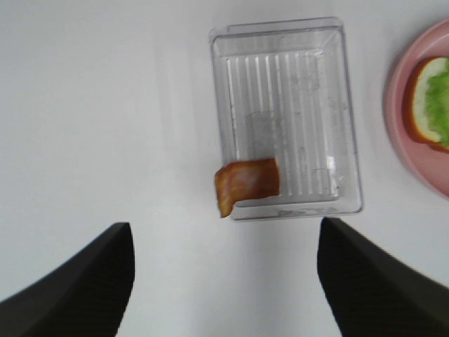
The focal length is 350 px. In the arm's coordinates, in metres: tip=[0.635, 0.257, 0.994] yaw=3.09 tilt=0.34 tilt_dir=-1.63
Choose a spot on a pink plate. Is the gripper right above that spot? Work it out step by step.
Pink plate: at (428, 163)
Going straight down, the gripper lands at: (218, 185)
Offset right in the picture ~ 0.228 m
Offset up in the picture ~ 0.020 m
Picture right, in the arm's axes = (cos(yaw), sin(yaw)) = (cos(3.09), sin(3.09)) = (-0.999, 0.052)
Picture up, in the arm's axes = (-sin(yaw), cos(yaw)) = (-0.052, -0.999)
Move = offset right * picture right + offset up * picture up = 0.228 * (-0.999, 0.052) + 0.020 * (-0.052, -0.999) = (-0.229, -0.008) m
Goal = tip + move = (0.635, 0.257) + (-0.229, -0.008) = (0.406, 0.249) m
Distance to move = sqrt((-0.229)**2 + (-0.008)**2) = 0.229 m
Lined up (within 0.02 m)? 0.229 >= 0.02, so no
